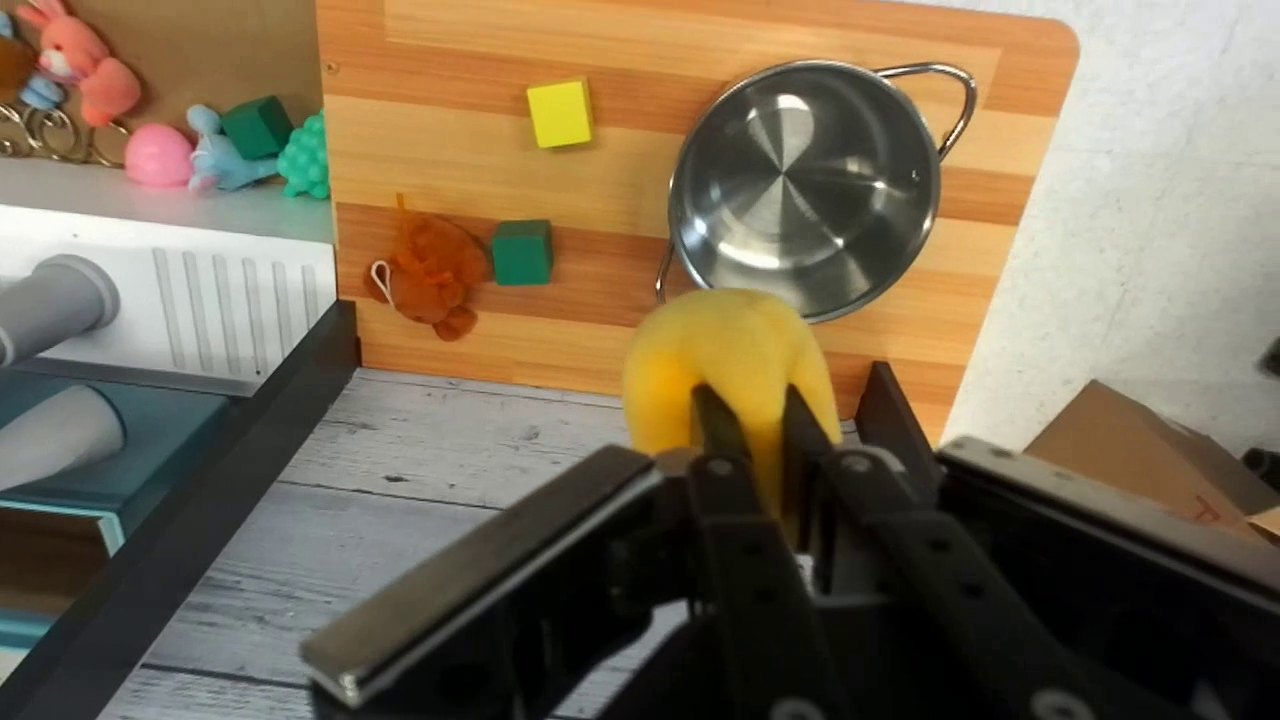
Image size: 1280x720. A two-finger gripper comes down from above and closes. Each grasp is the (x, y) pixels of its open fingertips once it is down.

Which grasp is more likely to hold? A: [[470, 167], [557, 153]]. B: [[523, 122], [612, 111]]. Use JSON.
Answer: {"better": "B", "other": "finger_hits_object"}

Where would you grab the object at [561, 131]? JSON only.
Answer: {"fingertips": [[520, 111], [612, 100]]}

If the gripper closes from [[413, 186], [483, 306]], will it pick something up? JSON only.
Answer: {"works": true}

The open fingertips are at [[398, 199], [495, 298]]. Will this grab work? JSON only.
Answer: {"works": true}

